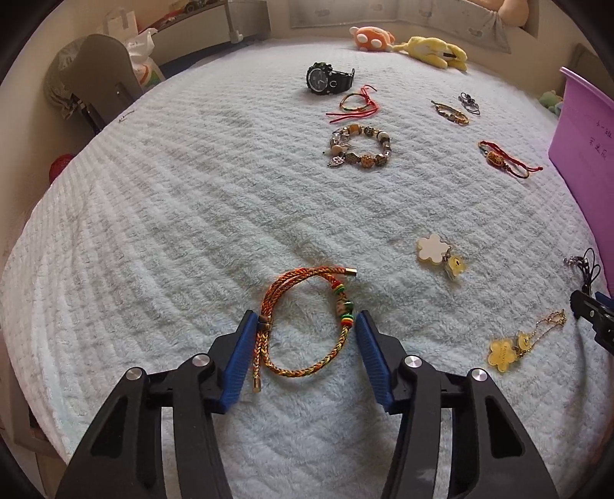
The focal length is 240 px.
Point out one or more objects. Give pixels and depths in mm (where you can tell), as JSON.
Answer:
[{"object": "braided orange cord bracelet", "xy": [302, 326]}, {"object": "pale blue blanket", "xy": [173, 230], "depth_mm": 153}, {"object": "red string bracelet", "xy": [354, 101]}, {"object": "beaded bracelet", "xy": [360, 149]}, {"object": "black watch", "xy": [325, 78], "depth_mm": 263}, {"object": "white flower charm", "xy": [437, 249], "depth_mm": 128}]

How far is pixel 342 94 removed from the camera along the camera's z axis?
274mm

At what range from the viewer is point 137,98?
560mm

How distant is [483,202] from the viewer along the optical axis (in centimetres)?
15.2

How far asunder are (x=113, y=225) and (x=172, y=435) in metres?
0.187

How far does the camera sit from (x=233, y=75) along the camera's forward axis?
40.2 centimetres

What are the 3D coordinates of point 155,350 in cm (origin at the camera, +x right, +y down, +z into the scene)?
(-8.7, 5.3, 10.7)

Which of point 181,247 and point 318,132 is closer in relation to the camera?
point 181,247

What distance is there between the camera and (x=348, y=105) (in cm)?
24.8

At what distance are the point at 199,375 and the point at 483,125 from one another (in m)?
0.419

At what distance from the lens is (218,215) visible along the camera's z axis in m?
0.157

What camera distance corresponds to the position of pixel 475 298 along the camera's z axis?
0.372 feet

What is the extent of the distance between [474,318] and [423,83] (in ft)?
1.480

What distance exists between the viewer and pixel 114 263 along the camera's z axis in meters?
0.141

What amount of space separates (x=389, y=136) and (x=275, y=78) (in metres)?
0.296

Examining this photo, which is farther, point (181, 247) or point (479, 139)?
point (479, 139)

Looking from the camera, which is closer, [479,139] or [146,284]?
[146,284]

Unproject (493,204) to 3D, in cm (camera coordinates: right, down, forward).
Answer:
(16.0, -4.5, 15.2)
